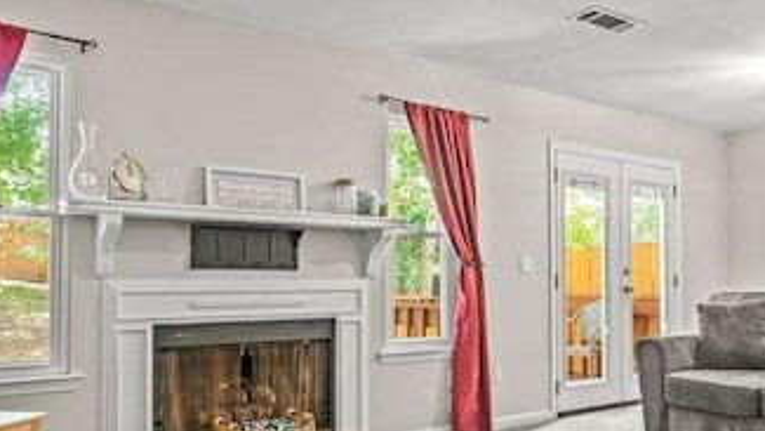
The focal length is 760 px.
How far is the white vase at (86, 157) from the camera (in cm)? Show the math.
Edges: (88, 121), (87, 200)
Real span ~ 35.6 cm
Span in pixels = sqrt((88 - 87)**2 + (200 - 121)**2) = 79 px
Depth = focal length * real span / span in pixels = 760 * 35.6 / 79 = 342.5 cm
